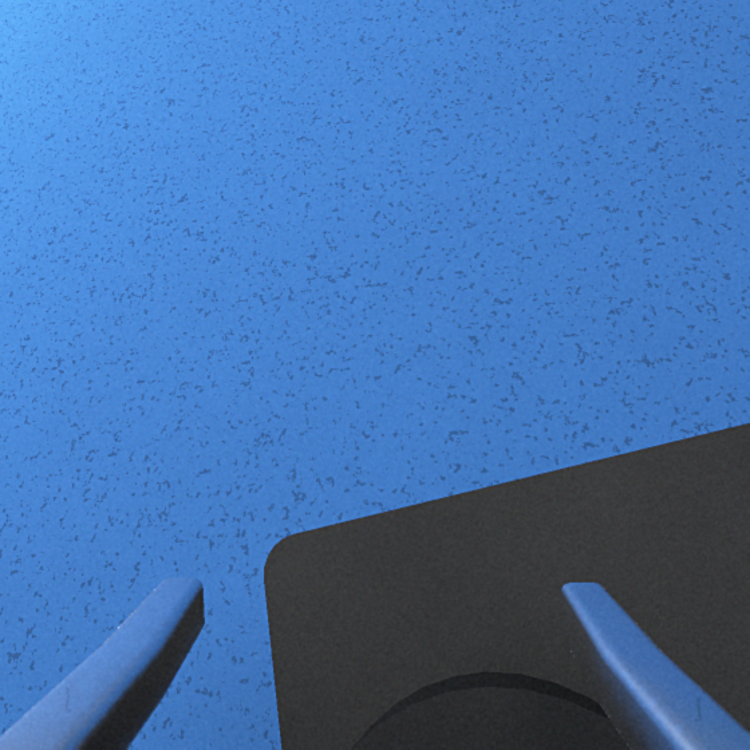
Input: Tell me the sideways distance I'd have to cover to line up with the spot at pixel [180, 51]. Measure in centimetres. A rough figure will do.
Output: 12 cm to the left
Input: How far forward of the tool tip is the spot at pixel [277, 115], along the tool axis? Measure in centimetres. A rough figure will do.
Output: about 17 cm
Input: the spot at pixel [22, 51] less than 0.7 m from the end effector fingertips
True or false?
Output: true
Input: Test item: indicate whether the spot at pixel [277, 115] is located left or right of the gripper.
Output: left
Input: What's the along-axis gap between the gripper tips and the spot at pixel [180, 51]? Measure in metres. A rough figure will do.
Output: about 0.21 m
